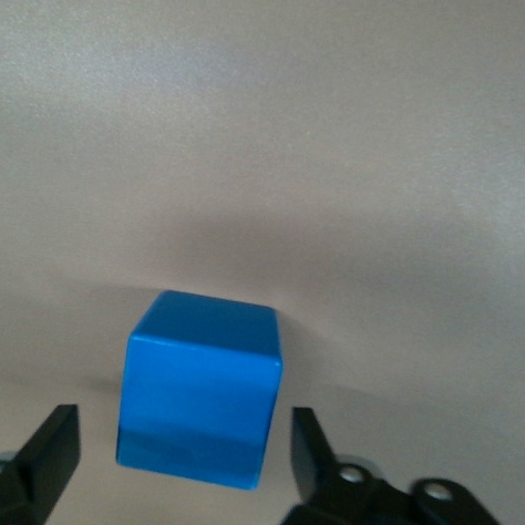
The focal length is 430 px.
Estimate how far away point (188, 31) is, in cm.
15.0
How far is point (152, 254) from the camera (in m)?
0.17
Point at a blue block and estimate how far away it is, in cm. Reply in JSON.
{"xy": [203, 387], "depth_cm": 13.4}
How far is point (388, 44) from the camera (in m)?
0.15
